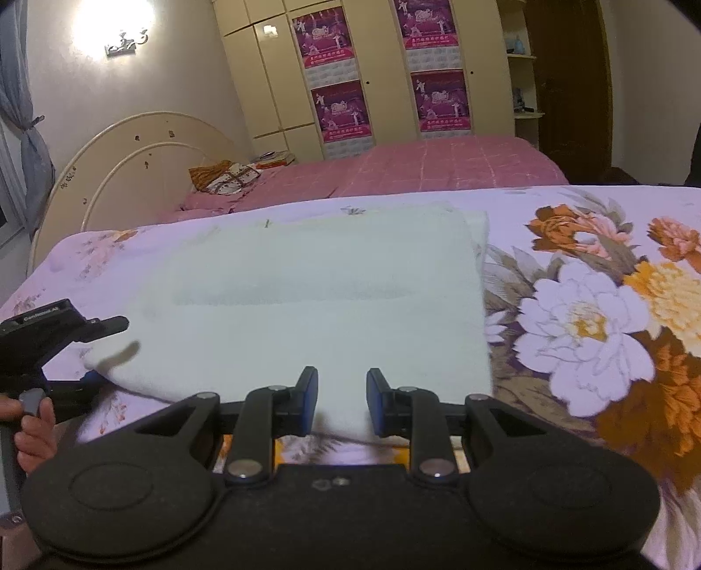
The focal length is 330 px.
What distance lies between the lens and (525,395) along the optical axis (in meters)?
0.168

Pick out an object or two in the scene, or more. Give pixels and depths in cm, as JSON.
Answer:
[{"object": "bedsheet", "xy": [592, 307], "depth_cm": 19.9}]

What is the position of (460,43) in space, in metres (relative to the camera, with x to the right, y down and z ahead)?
(0.810, -1.772, 1.637)

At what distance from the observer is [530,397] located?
16.6cm

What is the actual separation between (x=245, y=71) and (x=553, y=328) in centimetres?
274.4

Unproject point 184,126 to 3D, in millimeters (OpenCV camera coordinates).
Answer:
(-980, -1061, 1623)

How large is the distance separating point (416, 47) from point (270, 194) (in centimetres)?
150.3

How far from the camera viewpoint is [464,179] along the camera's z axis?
3.665 ft

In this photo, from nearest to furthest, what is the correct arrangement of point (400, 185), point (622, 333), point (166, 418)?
point (166, 418) < point (622, 333) < point (400, 185)

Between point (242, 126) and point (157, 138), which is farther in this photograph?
point (242, 126)

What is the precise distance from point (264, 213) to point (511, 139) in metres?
1.704

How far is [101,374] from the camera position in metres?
0.251

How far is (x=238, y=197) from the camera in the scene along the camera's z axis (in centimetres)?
169.0

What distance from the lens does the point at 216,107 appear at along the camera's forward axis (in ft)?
6.403

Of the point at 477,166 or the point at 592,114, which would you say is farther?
the point at 592,114

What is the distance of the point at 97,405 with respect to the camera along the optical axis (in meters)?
0.234

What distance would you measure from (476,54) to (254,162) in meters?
1.882

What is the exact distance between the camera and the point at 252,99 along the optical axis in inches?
86.24
